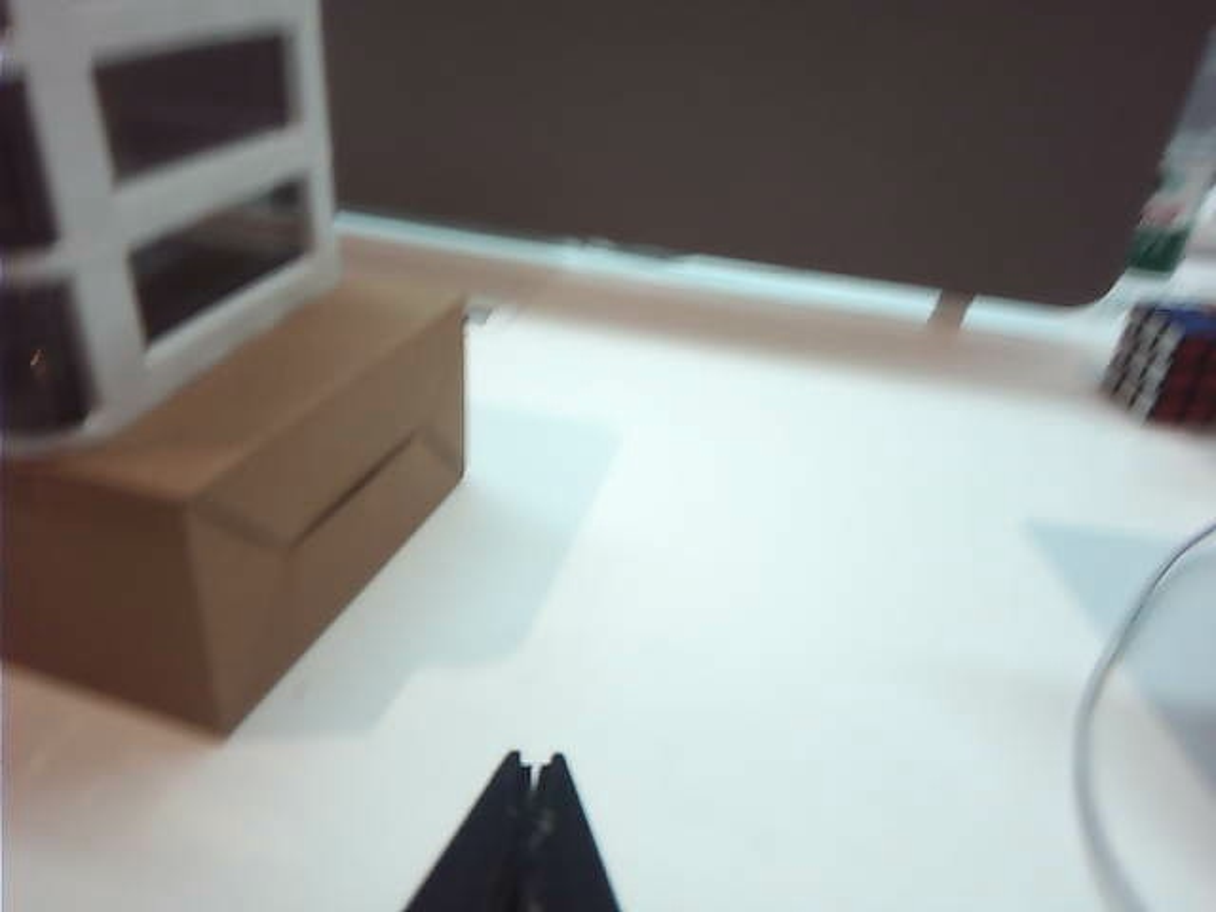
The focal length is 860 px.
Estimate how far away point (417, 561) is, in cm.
36.6
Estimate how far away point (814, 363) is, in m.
0.579
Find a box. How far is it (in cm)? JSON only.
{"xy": [183, 551], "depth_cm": 24.3}
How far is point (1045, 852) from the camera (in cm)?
27.1
